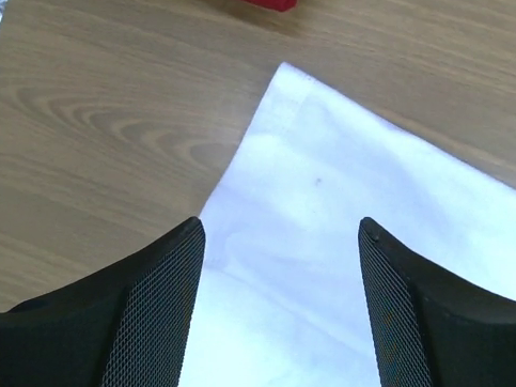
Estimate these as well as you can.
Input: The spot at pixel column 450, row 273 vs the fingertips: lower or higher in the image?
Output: In the image, the spot at pixel column 450, row 273 appears lower than the fingertips.
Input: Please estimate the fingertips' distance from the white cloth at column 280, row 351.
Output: 0.133 m, roughly.
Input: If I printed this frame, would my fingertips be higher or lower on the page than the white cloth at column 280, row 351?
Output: The fingertips are higher in the frame.
